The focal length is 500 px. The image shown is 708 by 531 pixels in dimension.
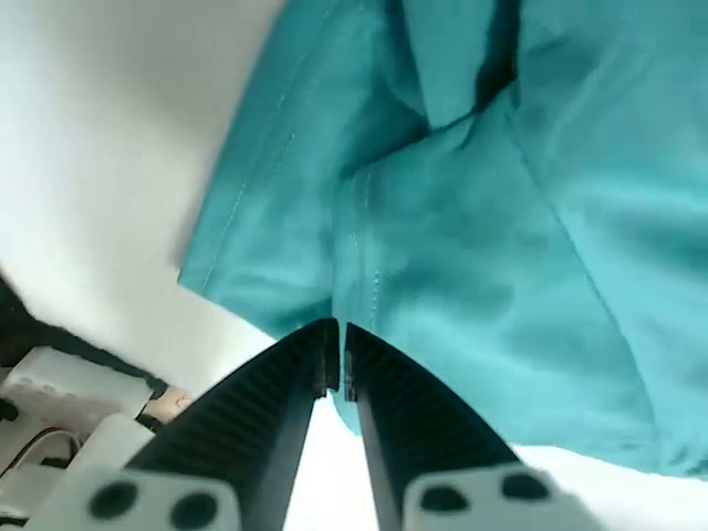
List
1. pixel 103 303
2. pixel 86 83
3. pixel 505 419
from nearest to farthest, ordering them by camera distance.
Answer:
pixel 86 83
pixel 505 419
pixel 103 303

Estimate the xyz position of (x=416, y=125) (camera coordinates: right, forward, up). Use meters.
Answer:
(0.013, 0.128, 0.036)

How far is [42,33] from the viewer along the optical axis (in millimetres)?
139

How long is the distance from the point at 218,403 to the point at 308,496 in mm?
176

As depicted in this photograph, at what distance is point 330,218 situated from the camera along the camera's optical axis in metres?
0.15

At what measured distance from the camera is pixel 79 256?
18.8 centimetres

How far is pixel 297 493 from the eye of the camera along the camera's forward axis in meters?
0.25

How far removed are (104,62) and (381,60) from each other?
0.260 ft

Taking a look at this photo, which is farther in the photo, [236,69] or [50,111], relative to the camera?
[50,111]

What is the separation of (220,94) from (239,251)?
0.05 metres

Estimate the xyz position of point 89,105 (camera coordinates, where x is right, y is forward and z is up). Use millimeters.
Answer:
(-82, 150, 48)

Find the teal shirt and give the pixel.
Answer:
(476,253)

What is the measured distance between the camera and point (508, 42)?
110 millimetres

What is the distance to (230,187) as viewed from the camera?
0.504 ft

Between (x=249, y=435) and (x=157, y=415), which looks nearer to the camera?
(x=249, y=435)

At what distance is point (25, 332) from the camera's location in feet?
0.73

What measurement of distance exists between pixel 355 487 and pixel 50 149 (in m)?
0.19

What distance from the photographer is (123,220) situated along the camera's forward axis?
6.82 inches
